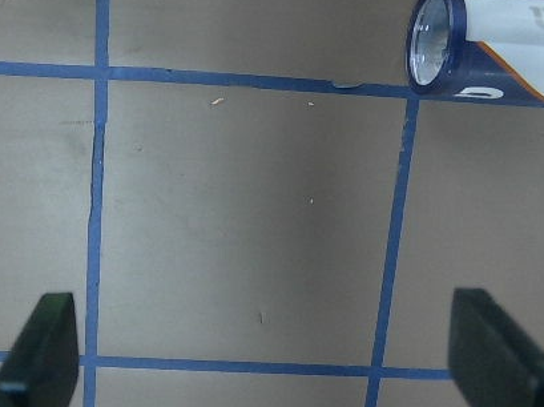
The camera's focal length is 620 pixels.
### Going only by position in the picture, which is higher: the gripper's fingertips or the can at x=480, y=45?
The can at x=480, y=45.

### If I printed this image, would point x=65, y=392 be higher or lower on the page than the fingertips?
Lower.

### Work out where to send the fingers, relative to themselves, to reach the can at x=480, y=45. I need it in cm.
15.1 cm to the right, 5.5 cm up, 26.0 cm forward.

